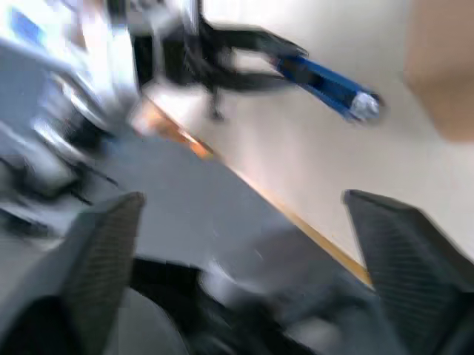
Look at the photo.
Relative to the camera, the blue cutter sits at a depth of 16.0 centimetres.
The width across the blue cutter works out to 1.8 centimetres.
